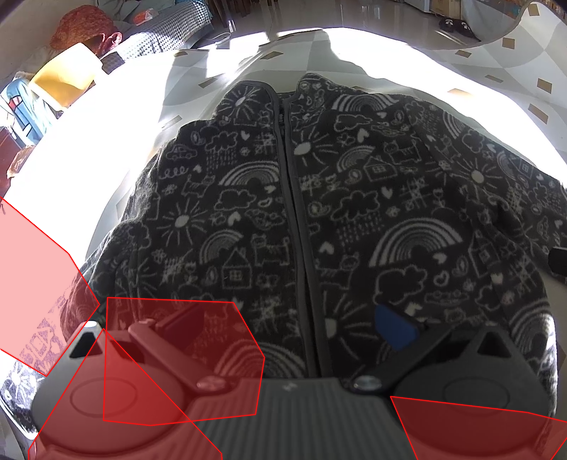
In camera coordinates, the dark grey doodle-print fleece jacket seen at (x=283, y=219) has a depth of 8.5 inches.
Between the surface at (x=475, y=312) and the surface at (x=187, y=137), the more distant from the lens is the surface at (x=187, y=137).
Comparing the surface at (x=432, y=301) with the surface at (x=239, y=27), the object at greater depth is the surface at (x=239, y=27).
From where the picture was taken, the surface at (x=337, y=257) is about 7.8 inches away.
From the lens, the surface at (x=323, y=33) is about 19.4 inches away.
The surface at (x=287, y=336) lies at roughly 6.7 inches from the camera.
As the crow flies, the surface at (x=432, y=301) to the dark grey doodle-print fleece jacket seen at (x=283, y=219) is 5.2 inches.
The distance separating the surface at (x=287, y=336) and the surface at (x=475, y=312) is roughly 5.2 inches.
